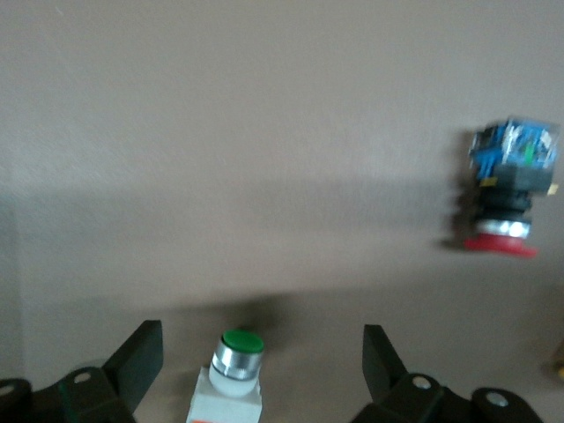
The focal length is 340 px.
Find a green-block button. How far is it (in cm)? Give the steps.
Pixel: (241, 341)
Opposite edges: (222, 338), (264, 345)
Size in the image = √((264 - 222)² + (345 - 338)²) = 43 px
Physical size ≈ 2.4 cm
Depth = focal length · physical size / size in the image = 340 · 2.4 / 43 = 19.0 cm
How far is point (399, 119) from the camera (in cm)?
20.8
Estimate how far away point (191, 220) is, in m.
0.197
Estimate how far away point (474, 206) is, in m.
0.219
